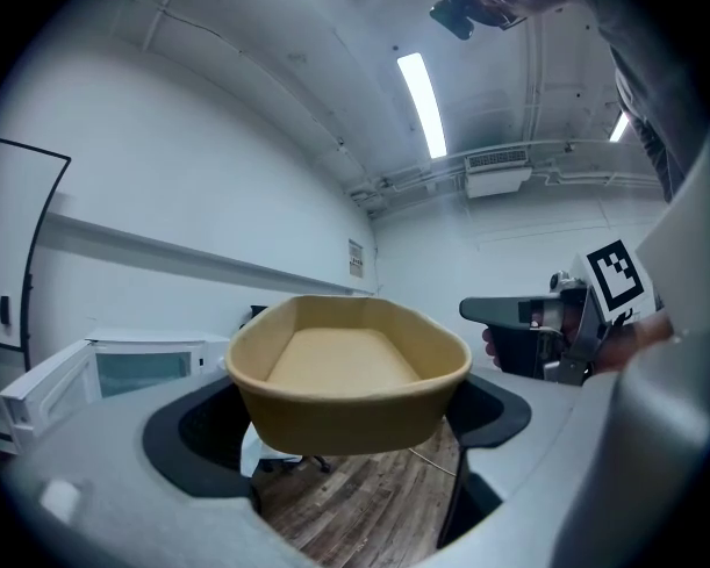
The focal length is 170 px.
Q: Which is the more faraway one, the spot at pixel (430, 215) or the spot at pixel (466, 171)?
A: The spot at pixel (430, 215)
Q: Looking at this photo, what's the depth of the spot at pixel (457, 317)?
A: Approx. 8.1 ft
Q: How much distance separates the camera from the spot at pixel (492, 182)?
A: Approx. 6.6 ft
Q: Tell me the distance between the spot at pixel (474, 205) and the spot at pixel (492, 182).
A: Approx. 1.6 ft
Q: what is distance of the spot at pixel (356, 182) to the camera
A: Approx. 8.2 ft
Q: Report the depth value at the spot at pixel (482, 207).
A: Approx. 7.9 ft
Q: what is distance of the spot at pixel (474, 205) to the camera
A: Approx. 8.1 ft
